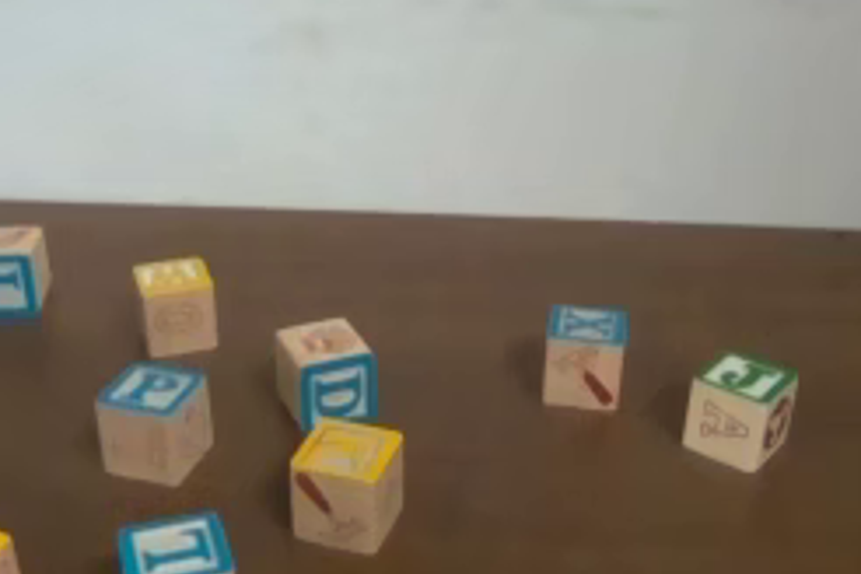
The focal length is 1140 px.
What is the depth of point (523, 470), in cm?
42.3
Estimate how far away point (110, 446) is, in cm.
41.1
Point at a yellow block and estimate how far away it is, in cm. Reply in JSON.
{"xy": [351, 449], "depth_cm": 37.6}
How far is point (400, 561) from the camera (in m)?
0.377
